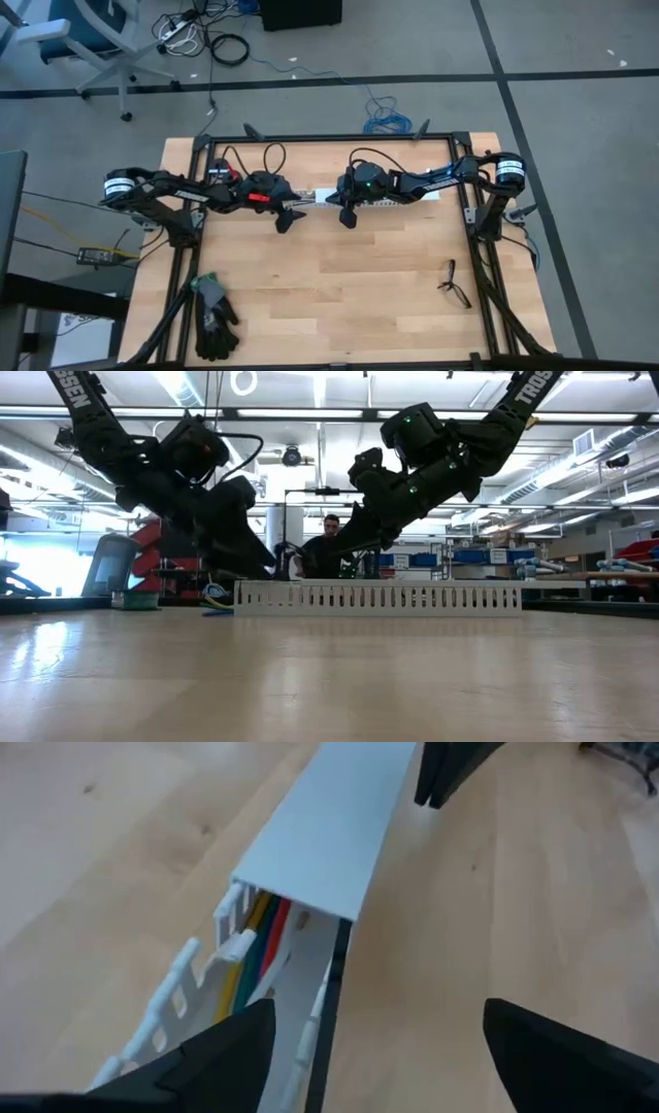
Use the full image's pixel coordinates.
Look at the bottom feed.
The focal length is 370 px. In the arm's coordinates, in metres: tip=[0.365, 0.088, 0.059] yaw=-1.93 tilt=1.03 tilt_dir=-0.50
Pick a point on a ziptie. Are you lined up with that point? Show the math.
Ziptie: at (325, 1026)
Where the gripper would land if it went straight down: (345, 1078)
Error right in the image ~ -0.017 m
Error up in the image ~ -0.001 m
Image right, in the arm's axes = (cos(yaw), sin(yaw)) = (cos(-1.93), sin(-1.93)) = (-0.352, -0.936)
Image up, in the arm's axes = (-sin(yaw), cos(yaw)) = (0.936, -0.352)
Move = error right * image right + error up * image up = -0.017 * (-0.352, -0.936) + (-0.001) * (0.936, -0.352) = (0.005, 0.016) m
Target = tip + move = (0.365, 0.088) + (0.005, 0.016) = (0.370, 0.104) m
Length of the move = sqrt(0.005**2 + 0.016**2) = 0.017 m
Lined up (within 0.02 m)? 0.017 < 0.02, so yes
